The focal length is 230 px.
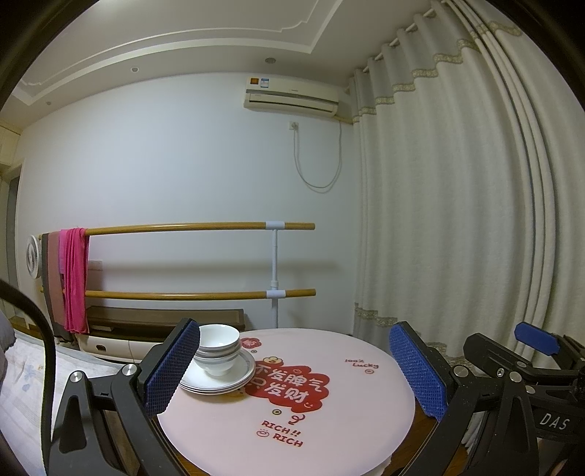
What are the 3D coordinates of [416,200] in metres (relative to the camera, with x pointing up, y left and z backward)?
(0.311, -0.686, -1.153)

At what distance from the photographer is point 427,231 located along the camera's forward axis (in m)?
1.096

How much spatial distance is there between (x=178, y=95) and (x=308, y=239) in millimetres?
1764

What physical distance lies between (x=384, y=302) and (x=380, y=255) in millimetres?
325

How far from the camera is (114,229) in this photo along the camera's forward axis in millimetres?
1162

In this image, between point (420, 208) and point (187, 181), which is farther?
point (187, 181)

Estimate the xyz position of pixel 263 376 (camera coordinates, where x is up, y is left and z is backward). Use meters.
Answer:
(-0.283, 0.079, -0.471)

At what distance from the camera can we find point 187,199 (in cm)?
157.2

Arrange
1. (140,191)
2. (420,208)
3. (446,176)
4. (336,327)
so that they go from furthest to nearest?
1. (336,327)
2. (140,191)
3. (420,208)
4. (446,176)

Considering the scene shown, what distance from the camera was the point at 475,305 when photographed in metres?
0.775

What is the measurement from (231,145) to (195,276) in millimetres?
1080

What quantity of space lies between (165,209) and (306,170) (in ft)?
3.907

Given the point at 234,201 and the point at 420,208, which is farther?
the point at 234,201

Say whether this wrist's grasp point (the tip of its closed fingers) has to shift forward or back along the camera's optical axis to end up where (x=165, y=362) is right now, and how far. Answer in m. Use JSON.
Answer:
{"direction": "back", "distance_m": 0.051}

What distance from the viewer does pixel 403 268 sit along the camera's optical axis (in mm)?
1283

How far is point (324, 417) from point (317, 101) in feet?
6.841

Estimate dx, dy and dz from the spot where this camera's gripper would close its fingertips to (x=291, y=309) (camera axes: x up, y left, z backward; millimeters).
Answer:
(-427, 47, -1733)

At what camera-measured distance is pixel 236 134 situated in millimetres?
1629

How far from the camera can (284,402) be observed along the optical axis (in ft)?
1.255

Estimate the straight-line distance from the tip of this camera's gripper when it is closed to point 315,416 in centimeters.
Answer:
33.8

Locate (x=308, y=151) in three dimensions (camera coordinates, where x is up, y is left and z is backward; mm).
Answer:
(877, -98, -1800)

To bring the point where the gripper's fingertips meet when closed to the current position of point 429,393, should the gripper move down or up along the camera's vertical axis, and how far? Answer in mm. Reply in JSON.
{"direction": "down", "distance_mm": 24}

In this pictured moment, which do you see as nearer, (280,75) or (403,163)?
(403,163)

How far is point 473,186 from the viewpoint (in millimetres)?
754

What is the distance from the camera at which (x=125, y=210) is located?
1425mm

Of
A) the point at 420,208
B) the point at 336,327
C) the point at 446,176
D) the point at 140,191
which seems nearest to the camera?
the point at 446,176

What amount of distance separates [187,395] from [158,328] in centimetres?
120.5
